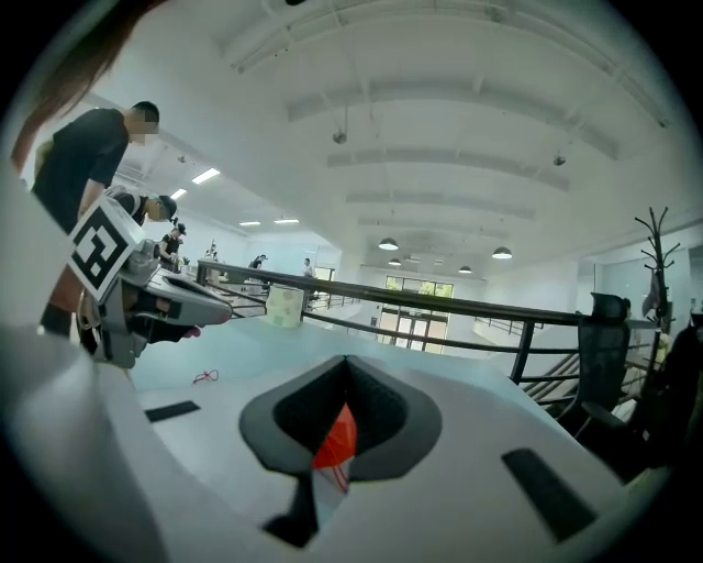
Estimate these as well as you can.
**Between the point at (419,318) and the point at (309,339), what's closest to the camera?
Options: the point at (309,339) | the point at (419,318)**
the point at (309,339)

**From this vantage point, how far off is the point at (203,219)?
Options: 4.32 m | 8.30 m**
4.32 m

**The point at (399,176) — depth?
Options: 0.97 m | 6.19 m | 3.34 m | 1.80 m**
3.34 m

**From the camera, how far is the point at (468,184)?
Options: 2.97 m | 5.62 m**
2.97 m

**Q: distance between the point at (399,176) and the point at (309,339)?
Options: 9.08 m | 13.85 m | 5.95 m | 3.90 m**
3.90 m

**Estimate the true distance between the point at (419,318) and the point at (203,219).
Options: 14.79 m | 8.58 m**
8.58 m

